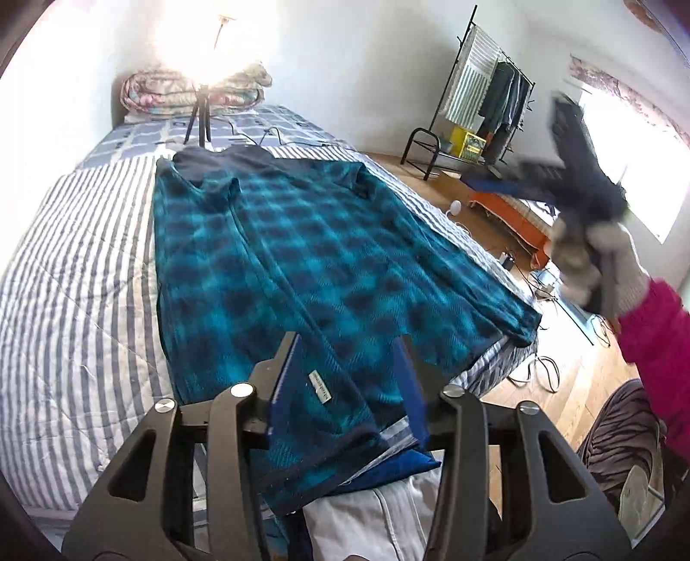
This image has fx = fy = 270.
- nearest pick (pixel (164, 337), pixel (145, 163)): pixel (164, 337)
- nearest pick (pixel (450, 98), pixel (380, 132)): pixel (450, 98)
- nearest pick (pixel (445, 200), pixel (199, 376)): pixel (199, 376)
